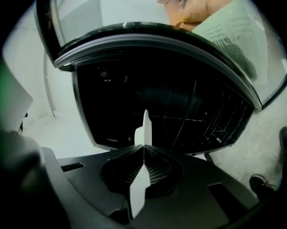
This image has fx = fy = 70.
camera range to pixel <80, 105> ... 18.9 centimetres
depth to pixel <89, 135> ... 25.8 centimetres
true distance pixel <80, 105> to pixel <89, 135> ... 15.0 centimetres
